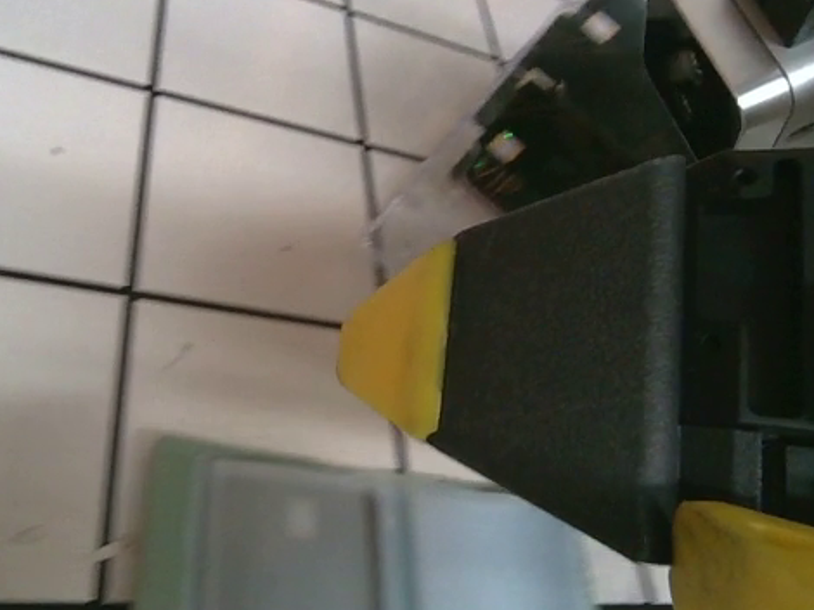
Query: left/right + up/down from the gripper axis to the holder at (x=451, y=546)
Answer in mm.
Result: 47 mm to the right, then 109 mm down.
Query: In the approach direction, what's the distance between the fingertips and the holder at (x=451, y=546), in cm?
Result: Approx. 10.1 cm.
